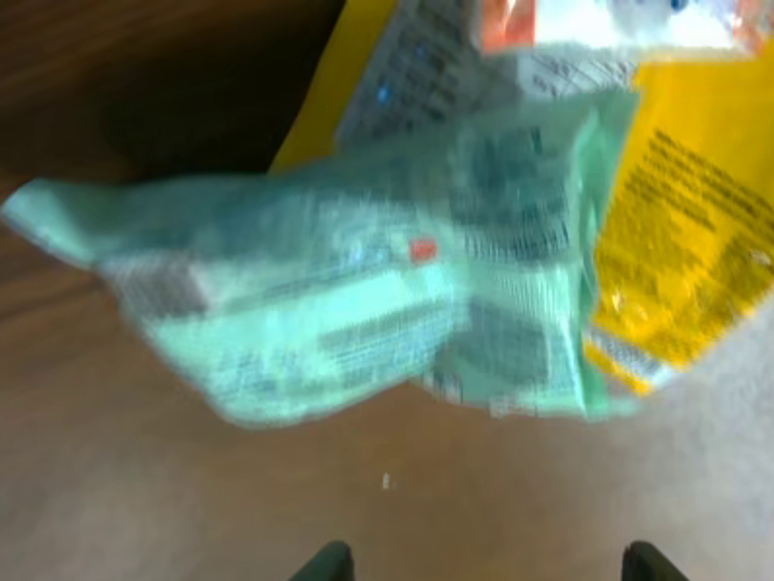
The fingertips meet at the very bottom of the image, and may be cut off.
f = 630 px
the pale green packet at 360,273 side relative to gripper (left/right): left
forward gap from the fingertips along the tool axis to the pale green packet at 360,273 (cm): 4.7
